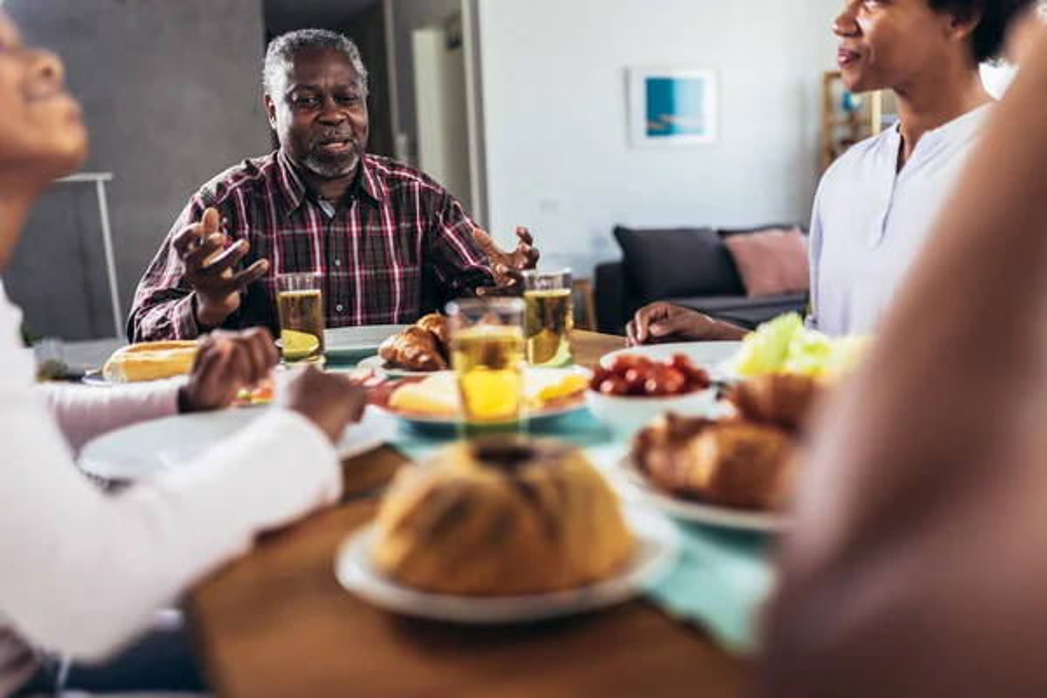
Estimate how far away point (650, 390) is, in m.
1.163
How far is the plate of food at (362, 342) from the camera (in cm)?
205.0
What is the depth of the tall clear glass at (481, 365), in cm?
112.8
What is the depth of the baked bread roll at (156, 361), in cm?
172.8
